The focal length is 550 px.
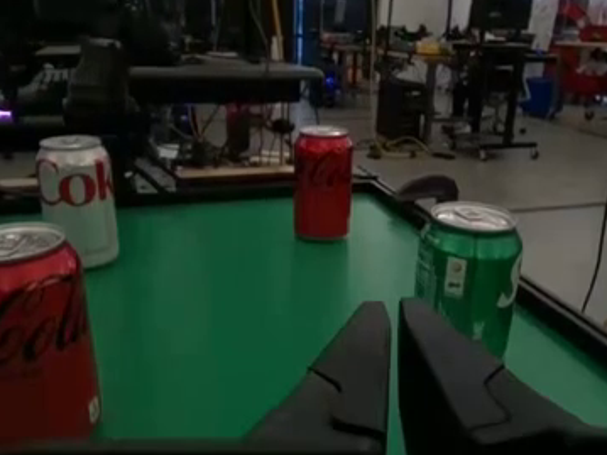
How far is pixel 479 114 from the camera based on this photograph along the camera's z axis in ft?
15.724

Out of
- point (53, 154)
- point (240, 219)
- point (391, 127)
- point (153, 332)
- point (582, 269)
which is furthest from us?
point (391, 127)

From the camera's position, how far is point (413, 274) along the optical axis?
547 mm

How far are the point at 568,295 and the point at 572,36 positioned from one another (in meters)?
3.688

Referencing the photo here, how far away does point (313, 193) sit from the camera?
59.7 centimetres

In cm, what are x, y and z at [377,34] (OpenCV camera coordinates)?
(71.4, -183.7, 526.4)

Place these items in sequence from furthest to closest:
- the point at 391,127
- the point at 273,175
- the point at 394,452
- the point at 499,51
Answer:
the point at 391,127
the point at 499,51
the point at 273,175
the point at 394,452

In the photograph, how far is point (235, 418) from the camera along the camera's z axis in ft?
1.118

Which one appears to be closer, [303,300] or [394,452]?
[394,452]

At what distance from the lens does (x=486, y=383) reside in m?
0.071

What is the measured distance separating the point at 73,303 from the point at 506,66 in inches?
194.26

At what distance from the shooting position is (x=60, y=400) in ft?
0.936

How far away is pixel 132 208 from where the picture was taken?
72.2cm

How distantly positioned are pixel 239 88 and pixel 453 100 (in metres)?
4.342

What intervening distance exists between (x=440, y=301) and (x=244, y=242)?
31.4 cm

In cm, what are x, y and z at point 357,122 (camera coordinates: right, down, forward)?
(52.3, -100.1, 529.9)

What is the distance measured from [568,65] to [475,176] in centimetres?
197.4

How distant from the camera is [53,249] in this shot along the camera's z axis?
0.277 metres

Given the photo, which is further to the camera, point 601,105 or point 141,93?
point 601,105

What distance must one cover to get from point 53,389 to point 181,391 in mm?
100

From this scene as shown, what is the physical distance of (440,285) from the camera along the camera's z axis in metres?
0.343

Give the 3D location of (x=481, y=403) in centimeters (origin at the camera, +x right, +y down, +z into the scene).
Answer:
(2.1, 2.1, 6.5)

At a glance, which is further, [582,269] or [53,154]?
[582,269]
